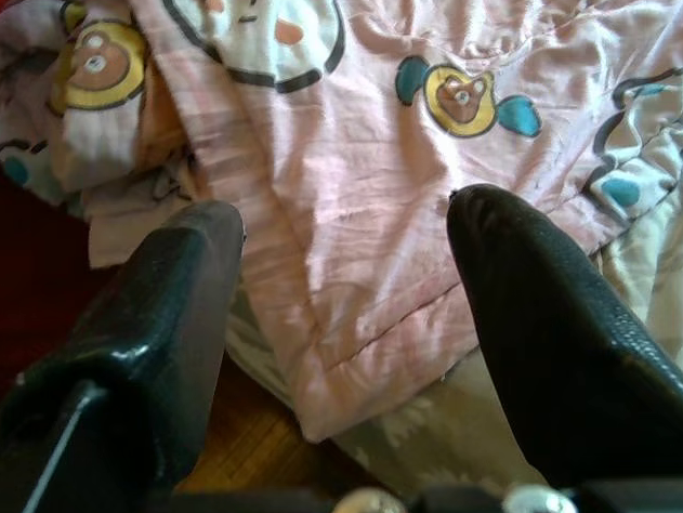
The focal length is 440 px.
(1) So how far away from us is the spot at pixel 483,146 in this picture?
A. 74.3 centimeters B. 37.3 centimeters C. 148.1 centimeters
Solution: B.
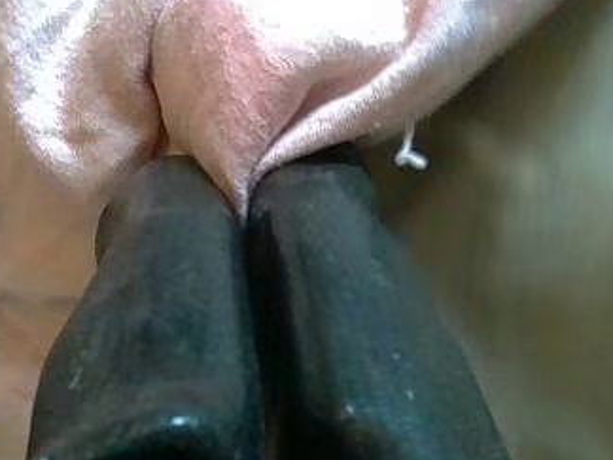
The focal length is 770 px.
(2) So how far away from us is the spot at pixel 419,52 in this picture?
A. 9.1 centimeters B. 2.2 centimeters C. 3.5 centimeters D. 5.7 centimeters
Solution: A.
